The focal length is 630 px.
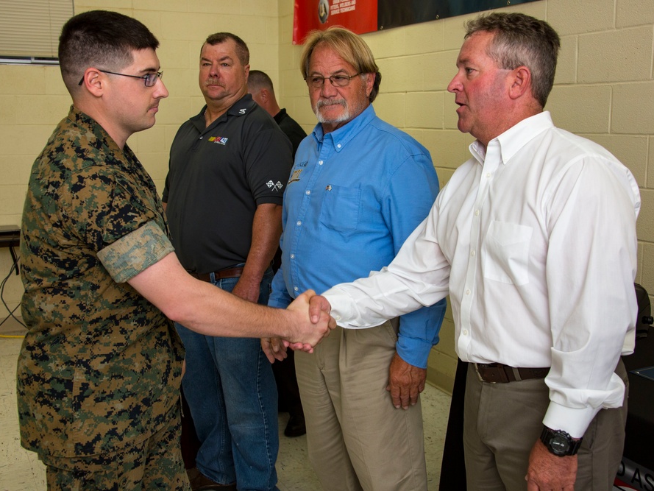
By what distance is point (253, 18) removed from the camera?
5018 millimetres

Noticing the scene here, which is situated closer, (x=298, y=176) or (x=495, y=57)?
(x=495, y=57)

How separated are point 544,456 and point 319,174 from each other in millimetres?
1070

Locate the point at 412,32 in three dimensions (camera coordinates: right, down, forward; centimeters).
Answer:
(47, -116, 346)

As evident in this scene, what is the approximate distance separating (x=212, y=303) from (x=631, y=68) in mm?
1759

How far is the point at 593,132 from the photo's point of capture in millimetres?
2463

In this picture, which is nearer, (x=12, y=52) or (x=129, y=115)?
(x=129, y=115)

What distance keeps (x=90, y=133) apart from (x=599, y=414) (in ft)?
4.28

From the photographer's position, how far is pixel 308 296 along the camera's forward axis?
6.13 feet

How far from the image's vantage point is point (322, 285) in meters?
1.95

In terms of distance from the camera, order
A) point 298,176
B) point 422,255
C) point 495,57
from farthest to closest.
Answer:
point 298,176 → point 422,255 → point 495,57

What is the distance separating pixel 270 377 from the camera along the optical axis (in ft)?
8.20

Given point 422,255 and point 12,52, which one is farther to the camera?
point 12,52

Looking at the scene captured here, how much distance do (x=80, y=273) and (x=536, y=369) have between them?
1049mm

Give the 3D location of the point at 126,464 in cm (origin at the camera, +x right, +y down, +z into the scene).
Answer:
(-48, 53, 153)

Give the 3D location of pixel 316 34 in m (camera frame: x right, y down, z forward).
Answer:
(-0.03, -0.70, 2.11)

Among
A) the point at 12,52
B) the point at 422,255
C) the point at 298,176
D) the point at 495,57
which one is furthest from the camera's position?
the point at 12,52

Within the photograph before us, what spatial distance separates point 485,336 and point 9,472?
237 centimetres

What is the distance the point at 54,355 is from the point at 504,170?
1125 mm

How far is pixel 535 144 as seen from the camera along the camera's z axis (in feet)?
4.64

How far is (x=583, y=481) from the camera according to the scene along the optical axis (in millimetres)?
1373

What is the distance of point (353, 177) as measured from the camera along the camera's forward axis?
1882 mm

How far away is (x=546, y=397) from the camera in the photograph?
139cm
